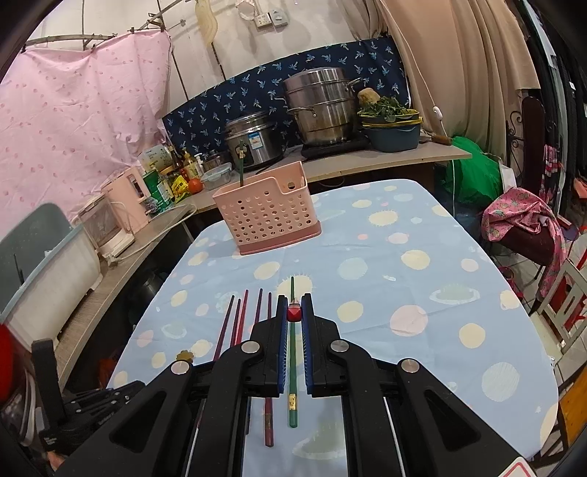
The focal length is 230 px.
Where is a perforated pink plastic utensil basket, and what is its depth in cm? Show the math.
Position in the image: (270, 212)
Edges: (226, 223), (310, 197)
Size in pixels = sqrt((310 - 226)^2 + (223 - 197)^2) = 88 px
Actual size: about 18.1 cm
Distance = focal length * actual size / size in pixels = 230 * 18.1 / 88 = 47.3 cm
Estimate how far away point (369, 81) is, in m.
0.902
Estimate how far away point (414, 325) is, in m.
0.235
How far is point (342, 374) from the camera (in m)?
0.063
